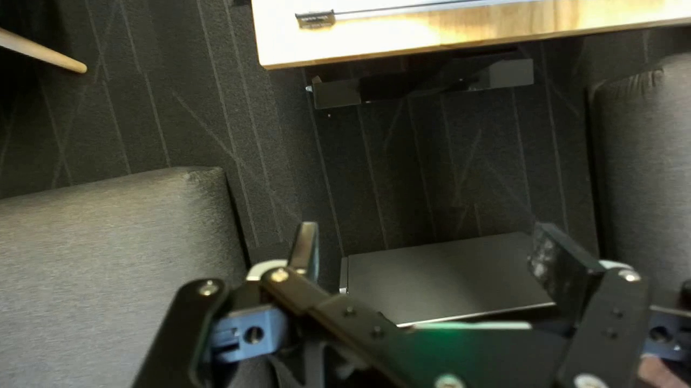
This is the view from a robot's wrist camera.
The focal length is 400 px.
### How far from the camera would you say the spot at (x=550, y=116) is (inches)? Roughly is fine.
Approx. 48 inches.

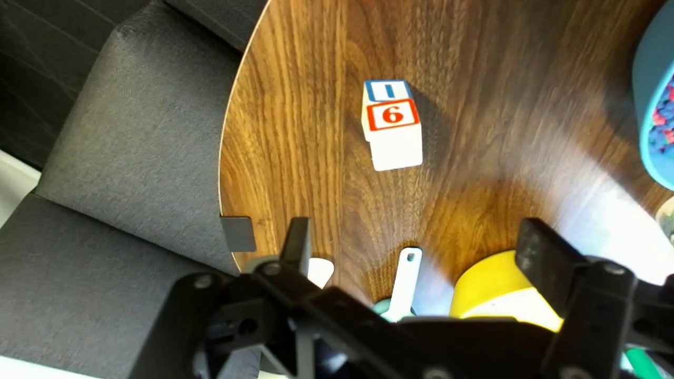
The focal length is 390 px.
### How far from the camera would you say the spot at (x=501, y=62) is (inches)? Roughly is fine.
Approx. 10 inches.

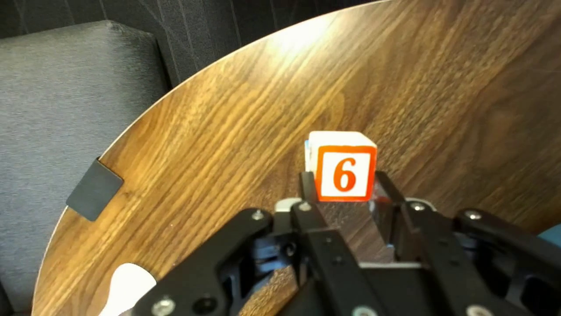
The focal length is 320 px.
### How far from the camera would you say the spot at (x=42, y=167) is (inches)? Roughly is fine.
Approx. 37 inches.

